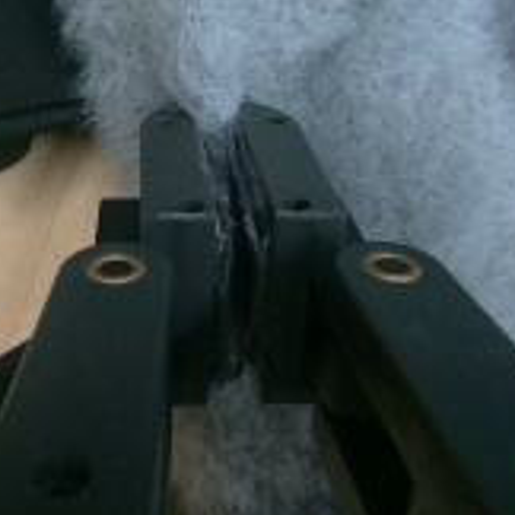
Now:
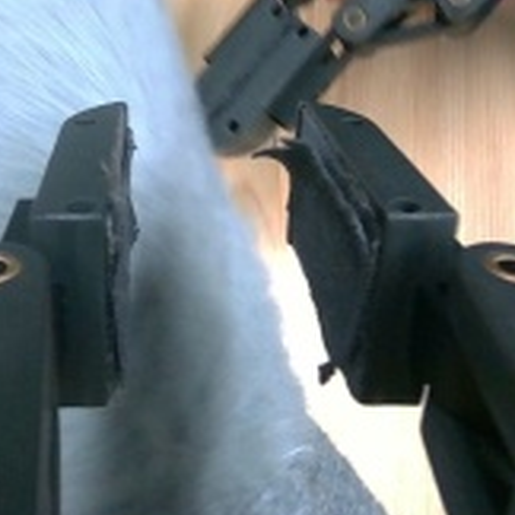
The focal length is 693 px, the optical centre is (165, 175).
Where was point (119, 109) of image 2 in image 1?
moved
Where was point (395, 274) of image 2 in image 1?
on the gripper
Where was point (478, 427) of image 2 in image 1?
on the gripper
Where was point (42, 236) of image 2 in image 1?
on the gripper
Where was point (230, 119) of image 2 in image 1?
moved
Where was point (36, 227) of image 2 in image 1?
on the gripper
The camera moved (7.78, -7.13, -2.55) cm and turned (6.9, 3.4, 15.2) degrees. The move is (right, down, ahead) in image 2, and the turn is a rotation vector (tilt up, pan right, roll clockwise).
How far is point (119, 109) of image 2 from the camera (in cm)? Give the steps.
Match in image 1: it moved, so can't triangulate
Depth by eye ≈ 10.5 cm
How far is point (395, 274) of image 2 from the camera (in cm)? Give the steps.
Match in image 1: it moves with the camera, so can't triangulate
Depth by eye ≈ 8.1 cm
